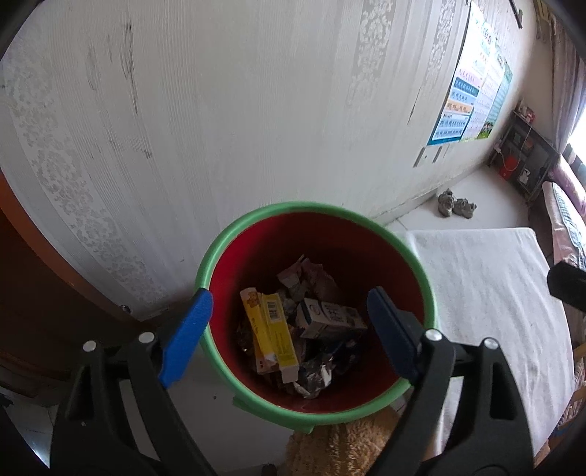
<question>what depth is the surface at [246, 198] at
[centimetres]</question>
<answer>Maybe 41.6 cm.</answer>
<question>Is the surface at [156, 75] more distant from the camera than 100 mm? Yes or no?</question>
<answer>Yes.</answer>
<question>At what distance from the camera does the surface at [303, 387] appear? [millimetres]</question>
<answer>Close to 252 mm.</answer>
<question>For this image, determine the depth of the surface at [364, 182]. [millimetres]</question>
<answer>Depth: 603 mm.</answer>
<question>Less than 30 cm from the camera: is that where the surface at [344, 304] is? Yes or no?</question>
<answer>No.</answer>
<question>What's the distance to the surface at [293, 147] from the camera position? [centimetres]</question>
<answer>The surface at [293, 147] sits about 38.4 cm away.</answer>
